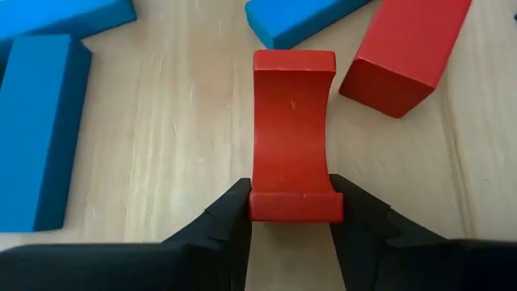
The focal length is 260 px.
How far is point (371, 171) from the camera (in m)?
0.108
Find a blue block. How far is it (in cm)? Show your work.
Location: (47, 69)
Edges: (19, 231), (52, 36)
Span in the image = sqrt((52 - 19)^2 + (231 - 36)^2) = 198 px
Actual span: about 8.6 cm
Depth = focal length * actual span / span in the image = 260 * 8.6 / 198 = 11.3 cm
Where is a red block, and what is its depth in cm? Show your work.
Location: (397, 68)
Edges: (368, 29), (445, 65)
Span in the image = sqrt((445 - 368)^2 + (65 - 29)^2) = 85 px
Actual span: about 2.8 cm
Depth = focal length * actual span / span in the image = 260 * 2.8 / 85 = 8.6 cm
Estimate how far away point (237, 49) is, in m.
0.126
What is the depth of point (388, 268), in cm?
5.7
